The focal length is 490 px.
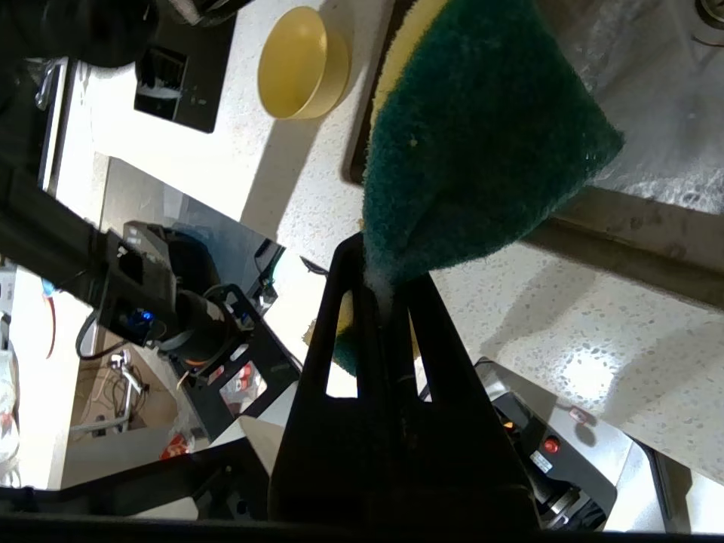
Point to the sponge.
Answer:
(478, 128)

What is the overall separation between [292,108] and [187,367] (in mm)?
379

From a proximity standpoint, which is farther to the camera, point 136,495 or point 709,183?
point 709,183

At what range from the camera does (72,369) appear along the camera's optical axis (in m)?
1.206

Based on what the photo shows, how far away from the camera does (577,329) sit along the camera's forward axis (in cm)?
36.9

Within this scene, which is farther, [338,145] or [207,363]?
[207,363]

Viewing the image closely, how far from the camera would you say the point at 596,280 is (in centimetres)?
36.1

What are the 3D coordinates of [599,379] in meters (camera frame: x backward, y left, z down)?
(-0.359, -0.169, 0.078)

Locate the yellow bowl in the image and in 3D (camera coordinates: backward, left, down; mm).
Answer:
[299,64], at (-620, 81, -265)

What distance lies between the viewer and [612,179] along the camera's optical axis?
544 millimetres

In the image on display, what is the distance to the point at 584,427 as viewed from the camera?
3.124 ft

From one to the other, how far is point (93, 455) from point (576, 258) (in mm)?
1991

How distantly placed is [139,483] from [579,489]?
93.0 cm

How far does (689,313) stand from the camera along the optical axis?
324mm

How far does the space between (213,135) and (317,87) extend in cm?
30.1

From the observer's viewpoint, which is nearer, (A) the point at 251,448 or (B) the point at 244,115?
(A) the point at 251,448

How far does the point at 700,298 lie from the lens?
334 mm

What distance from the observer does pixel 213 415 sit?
0.635 meters

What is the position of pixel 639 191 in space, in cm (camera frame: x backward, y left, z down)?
(-52.9, -29.0, -8.4)
